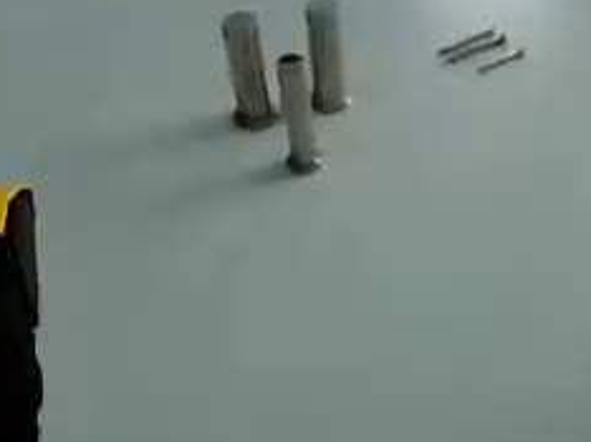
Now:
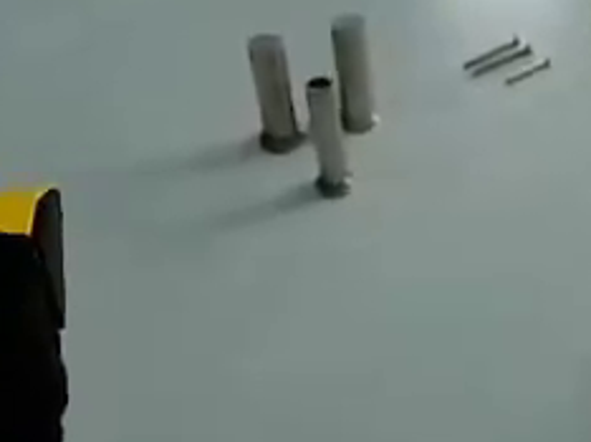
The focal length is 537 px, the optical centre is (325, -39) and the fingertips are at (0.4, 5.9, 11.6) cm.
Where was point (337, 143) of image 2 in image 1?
[307, 122]
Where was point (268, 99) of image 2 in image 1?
[243, 79]
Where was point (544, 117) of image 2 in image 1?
[521, 106]
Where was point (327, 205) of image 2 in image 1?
[298, 184]
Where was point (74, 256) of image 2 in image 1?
[47, 250]
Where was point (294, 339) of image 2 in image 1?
[262, 314]
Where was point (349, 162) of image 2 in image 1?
[318, 142]
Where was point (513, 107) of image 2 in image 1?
[490, 95]
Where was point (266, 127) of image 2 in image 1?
[240, 106]
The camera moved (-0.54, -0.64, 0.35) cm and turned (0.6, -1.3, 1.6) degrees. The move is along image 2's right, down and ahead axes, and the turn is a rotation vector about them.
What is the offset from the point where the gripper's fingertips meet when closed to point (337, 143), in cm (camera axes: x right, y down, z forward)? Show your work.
In image 1: (307, 122)
Lens distortion: too large to triangulate
Depth ≈ 24.3 cm
Right of the camera ≈ 0.6 cm
Down from the camera ≈ 8.6 cm
Offset = (right, down, depth) - fingertips = (0.6, 8.6, 24.3) - (0.4, 5.9, 11.6) = (0.2, 2.7, 12.7) cm
Would the fingertips close on that exact spot? no
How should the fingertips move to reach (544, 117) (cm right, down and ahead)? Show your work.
In image 1: (521, 106)
Lens distortion: too large to triangulate
Depth ≈ 28.6 cm
Right of the camera ≈ 12.8 cm
Down from the camera ≈ 9.1 cm
Offset = (right, down, depth) - fingertips = (12.8, 9.1, 28.6) - (0.4, 5.9, 11.6) = (12.4, 3.2, 17.0) cm
Would the fingertips close on that exact spot? no
